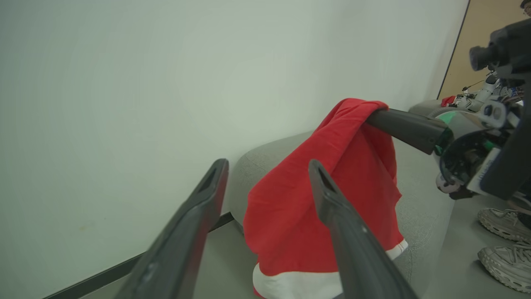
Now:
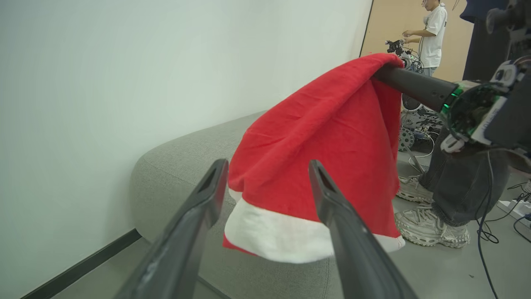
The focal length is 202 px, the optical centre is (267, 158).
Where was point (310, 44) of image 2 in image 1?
[397, 57]
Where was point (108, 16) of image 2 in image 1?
[238, 45]
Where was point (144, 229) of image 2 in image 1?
[238, 213]
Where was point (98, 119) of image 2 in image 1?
[219, 123]
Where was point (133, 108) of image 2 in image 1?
[242, 116]
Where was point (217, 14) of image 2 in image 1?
[315, 37]
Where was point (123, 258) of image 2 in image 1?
[215, 235]
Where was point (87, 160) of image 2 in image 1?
[207, 153]
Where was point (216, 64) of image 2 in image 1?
[307, 80]
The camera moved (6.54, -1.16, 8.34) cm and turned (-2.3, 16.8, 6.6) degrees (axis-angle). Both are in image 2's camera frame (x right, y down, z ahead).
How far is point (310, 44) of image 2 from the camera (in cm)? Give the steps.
Same point in image 1: (397, 57)
Lens distortion: small
With the camera's turn undone = (397, 57) rotated by (2.3, -16.8, -6.6) degrees = (316, 50)
Shift in x = 316 - 310 = 6 px, too small to triangulate
Estimated depth ≈ 127.5 cm
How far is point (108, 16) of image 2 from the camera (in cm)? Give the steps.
Same point in image 1: (238, 45)
Lens distortion: too large to triangulate
Estimated depth ≈ 39.2 cm
